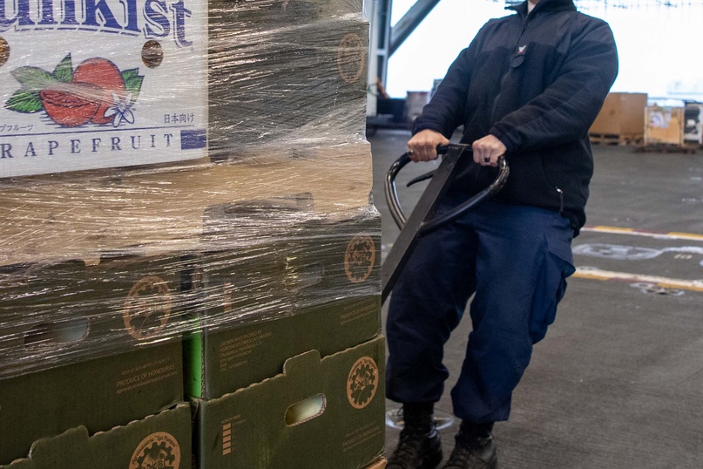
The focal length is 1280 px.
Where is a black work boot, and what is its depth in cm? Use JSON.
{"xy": [417, 440], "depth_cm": 430.2}
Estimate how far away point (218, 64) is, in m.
3.271
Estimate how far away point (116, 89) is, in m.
3.078
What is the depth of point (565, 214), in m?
4.162
